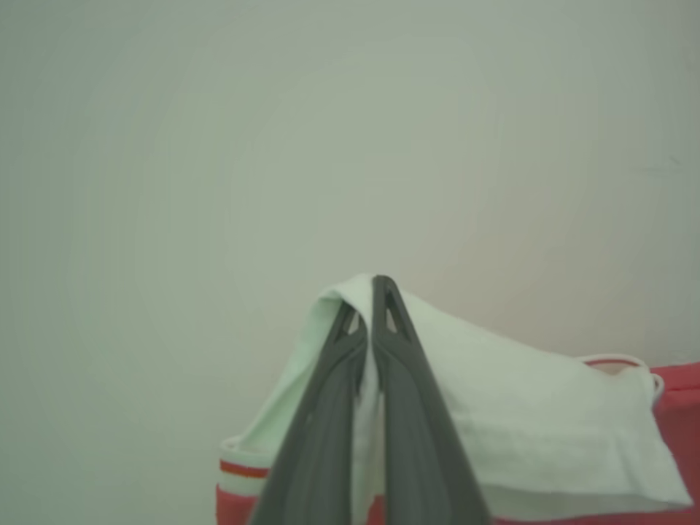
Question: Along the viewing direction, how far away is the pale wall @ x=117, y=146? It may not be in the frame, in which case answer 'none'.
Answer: about 250 mm

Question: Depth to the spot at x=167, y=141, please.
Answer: about 257 mm

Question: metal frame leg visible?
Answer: no

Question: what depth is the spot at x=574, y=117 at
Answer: about 312 mm

